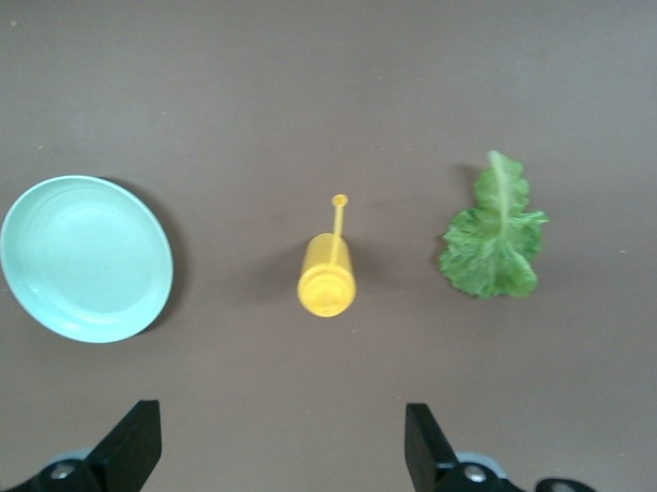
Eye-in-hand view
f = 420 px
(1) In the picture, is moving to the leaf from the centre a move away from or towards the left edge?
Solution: away from
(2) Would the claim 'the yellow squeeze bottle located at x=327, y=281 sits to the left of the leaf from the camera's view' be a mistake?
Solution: no
